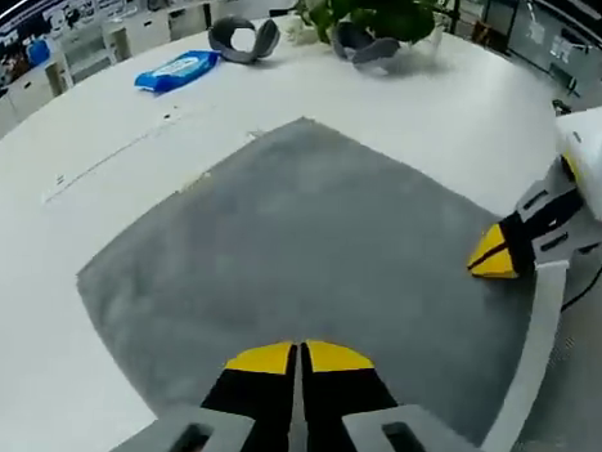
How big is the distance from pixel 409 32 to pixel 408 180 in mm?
455

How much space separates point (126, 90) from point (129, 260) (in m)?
0.480

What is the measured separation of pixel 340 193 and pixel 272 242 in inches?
3.45

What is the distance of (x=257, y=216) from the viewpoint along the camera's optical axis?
0.250 m

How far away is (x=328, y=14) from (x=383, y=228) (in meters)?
0.555

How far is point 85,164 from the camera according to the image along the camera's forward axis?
309 millimetres

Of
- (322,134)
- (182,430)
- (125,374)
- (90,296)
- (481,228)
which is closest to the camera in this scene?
(182,430)

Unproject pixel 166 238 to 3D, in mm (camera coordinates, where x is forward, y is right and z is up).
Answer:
(233, -126, -13)

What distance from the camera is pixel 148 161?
0.305 metres

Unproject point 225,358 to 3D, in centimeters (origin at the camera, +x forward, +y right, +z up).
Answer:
(17.2, -5.4, -9.4)

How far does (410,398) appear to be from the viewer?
0.498ft

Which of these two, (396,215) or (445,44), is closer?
(396,215)

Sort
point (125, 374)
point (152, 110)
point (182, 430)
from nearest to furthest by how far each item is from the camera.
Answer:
point (182, 430)
point (125, 374)
point (152, 110)

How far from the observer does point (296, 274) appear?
0.215 metres

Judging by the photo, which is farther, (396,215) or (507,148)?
(507,148)

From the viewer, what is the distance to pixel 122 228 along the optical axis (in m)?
0.240

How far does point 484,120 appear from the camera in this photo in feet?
1.369

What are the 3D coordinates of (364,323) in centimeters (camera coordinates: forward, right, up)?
(19.0, 4.7, -7.3)

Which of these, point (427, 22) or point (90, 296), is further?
point (427, 22)

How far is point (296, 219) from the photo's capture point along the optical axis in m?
0.249

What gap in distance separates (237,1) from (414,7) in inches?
114.05

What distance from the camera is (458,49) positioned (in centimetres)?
84.3

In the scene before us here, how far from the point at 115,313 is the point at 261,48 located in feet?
1.746
